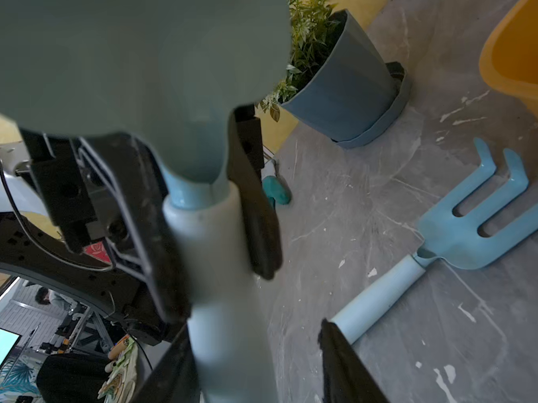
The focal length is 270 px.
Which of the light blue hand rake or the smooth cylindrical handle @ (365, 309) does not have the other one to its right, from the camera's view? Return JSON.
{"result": "the light blue hand rake"}
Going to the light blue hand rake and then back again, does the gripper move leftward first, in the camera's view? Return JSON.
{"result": "no"}
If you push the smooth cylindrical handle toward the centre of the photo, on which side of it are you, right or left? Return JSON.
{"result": "right"}
